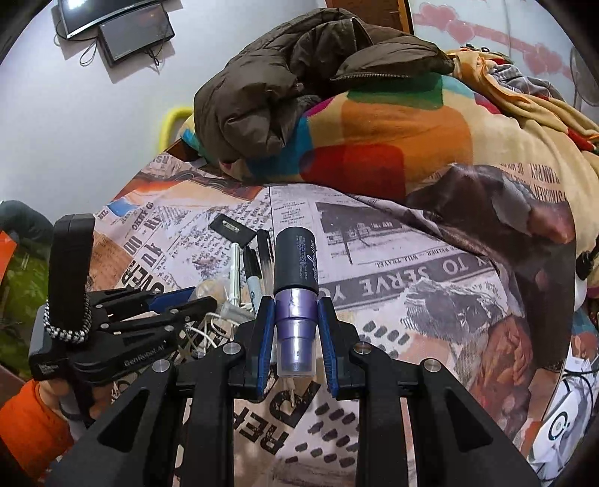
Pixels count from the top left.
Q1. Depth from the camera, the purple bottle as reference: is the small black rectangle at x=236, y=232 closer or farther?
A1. farther

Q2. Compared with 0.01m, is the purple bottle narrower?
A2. nope

